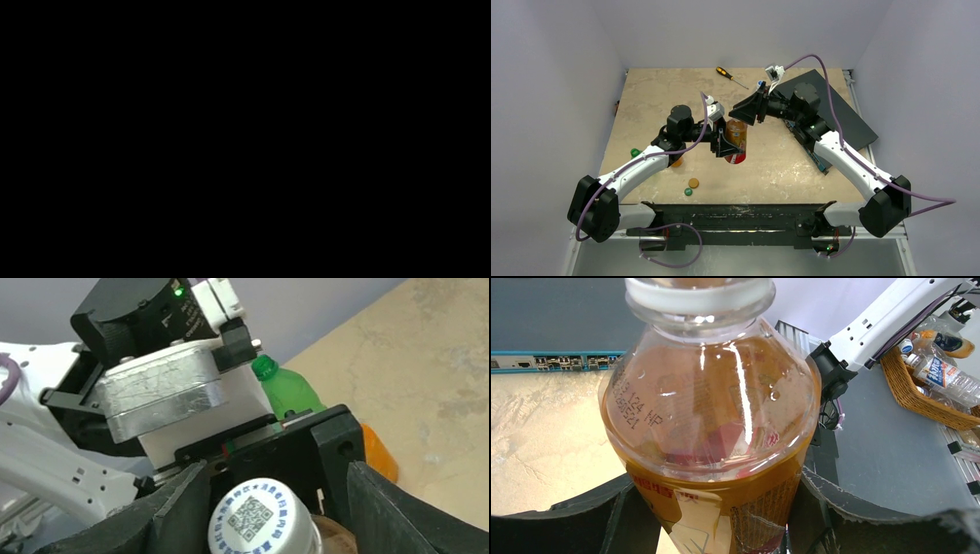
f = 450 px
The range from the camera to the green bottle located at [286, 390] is 21.6 inches.
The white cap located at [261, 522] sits 1.2 inches from the gripper's fingertips.
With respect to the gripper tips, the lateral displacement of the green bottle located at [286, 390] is 0.3 inches to the right.
